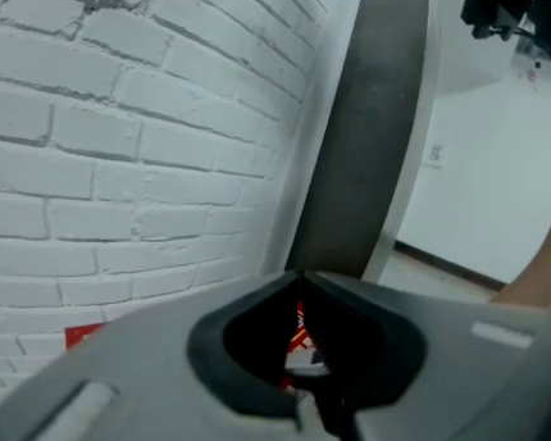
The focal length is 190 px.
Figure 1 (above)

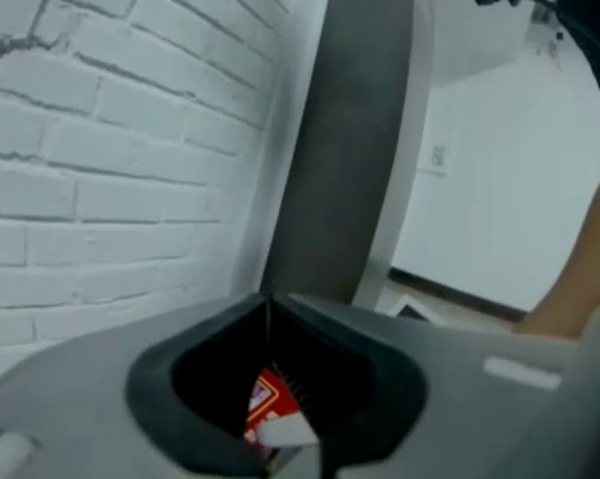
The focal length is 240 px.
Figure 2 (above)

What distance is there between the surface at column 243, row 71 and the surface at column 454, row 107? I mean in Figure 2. 297.8 centimetres
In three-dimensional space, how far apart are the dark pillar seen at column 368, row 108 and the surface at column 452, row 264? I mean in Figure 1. 281.6 centimetres
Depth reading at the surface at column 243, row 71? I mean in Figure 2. 32.9 centimetres
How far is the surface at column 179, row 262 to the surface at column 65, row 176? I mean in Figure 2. 22.8 centimetres
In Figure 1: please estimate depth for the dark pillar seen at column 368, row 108 34.7 centimetres
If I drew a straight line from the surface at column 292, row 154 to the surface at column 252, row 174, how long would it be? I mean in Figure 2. 9.7 centimetres
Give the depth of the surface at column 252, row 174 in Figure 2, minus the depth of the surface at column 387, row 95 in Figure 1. 13.3 centimetres
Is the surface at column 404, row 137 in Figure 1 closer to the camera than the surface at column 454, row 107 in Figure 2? yes
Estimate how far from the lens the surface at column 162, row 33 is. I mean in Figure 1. 15.9 centimetres
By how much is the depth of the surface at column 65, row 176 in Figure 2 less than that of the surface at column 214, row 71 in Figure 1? 4.5 centimetres
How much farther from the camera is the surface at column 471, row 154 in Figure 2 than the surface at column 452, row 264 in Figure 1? 34.7 centimetres
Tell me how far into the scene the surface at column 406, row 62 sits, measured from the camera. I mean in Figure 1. 26.9 centimetres
